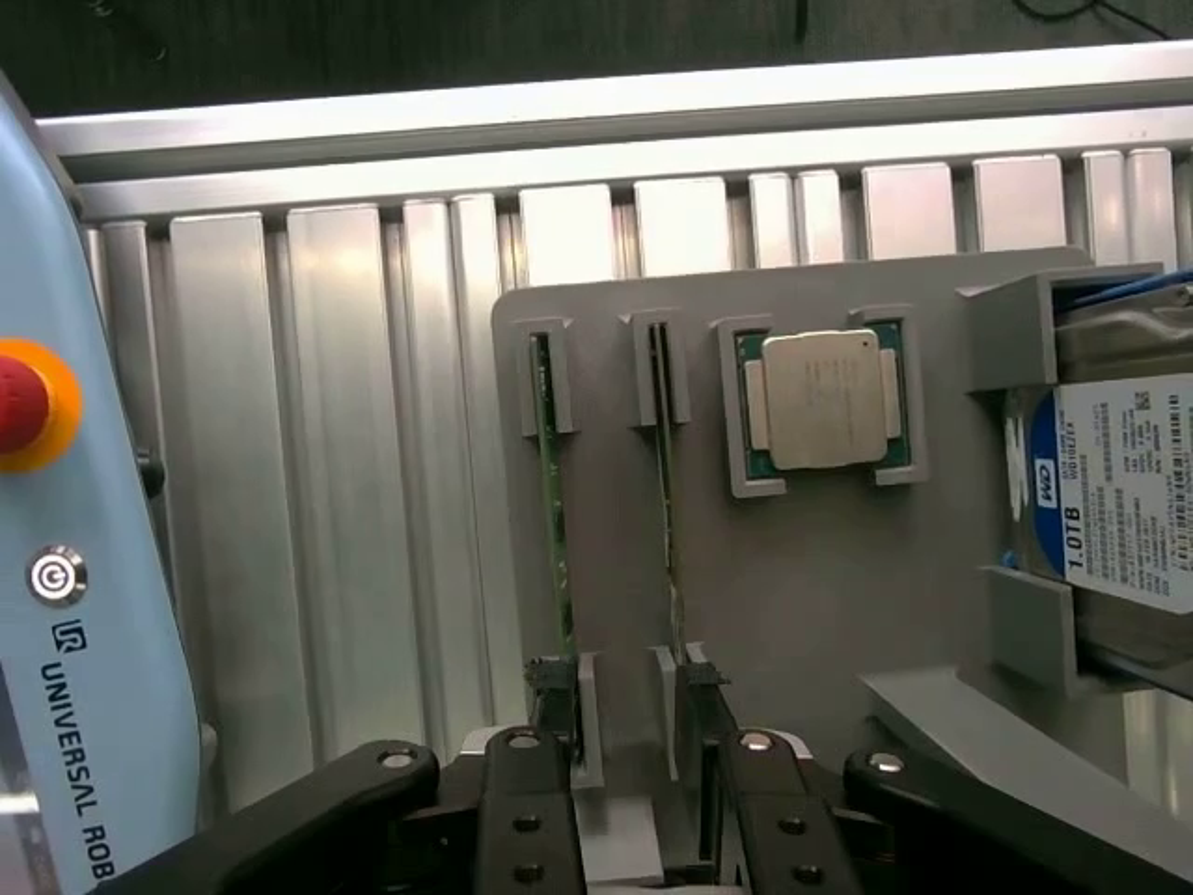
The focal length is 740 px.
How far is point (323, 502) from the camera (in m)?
0.251
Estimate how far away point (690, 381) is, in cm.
24.6
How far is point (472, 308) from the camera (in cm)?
25.1
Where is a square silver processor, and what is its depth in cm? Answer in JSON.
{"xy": [826, 409], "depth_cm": 23.4}
